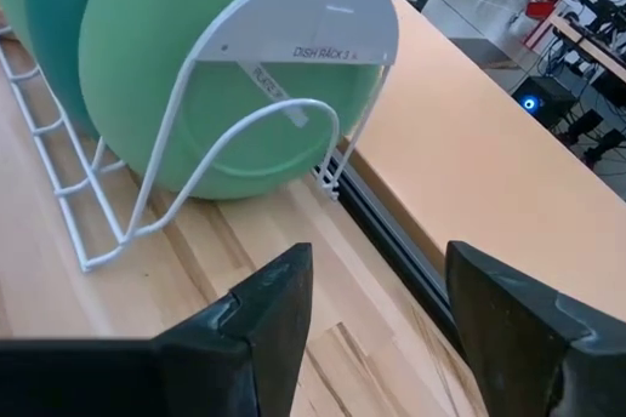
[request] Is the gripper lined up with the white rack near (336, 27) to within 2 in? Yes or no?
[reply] No.
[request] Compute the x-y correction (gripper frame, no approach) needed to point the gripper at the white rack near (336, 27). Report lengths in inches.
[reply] 0.6 to the left; 2.7 up
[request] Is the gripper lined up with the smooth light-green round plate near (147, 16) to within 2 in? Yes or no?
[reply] No.
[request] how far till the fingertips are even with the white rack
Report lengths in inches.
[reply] 6.7
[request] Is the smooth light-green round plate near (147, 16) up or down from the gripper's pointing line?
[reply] up
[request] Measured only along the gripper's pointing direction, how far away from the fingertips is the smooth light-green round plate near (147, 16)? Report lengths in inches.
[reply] 5.2
